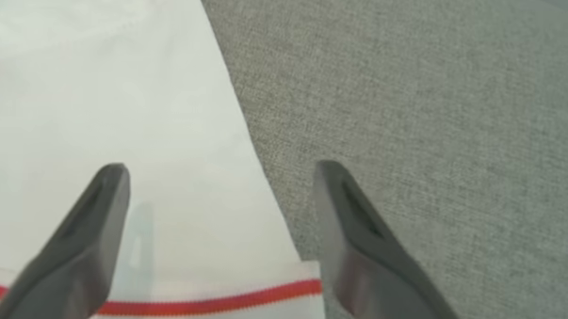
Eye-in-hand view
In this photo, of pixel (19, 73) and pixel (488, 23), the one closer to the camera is pixel (19, 73).
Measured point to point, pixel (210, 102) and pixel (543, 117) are 11.5 centimetres apart.
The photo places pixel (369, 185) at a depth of 14.8 centimetres.
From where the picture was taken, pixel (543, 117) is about 17.4 centimetres away.
